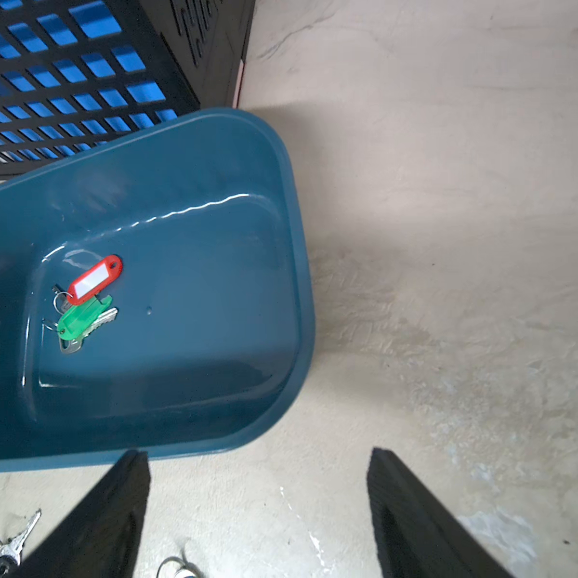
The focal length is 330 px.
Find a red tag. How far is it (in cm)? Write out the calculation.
Pixel: (103, 273)
Opposite edges: (67, 300), (120, 260)
Apparent span = sqrt((120 - 67)^2 + (300 - 260)^2) = 66 px
Real span: about 5.0 cm
Distance = focal length * real span / apparent span = 330 * 5.0 / 66 = 25.0 cm
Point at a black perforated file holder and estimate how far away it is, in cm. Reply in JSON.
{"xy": [74, 73], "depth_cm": 19.4}
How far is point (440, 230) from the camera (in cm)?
19.5
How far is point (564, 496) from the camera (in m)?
0.15
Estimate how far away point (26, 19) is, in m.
0.16
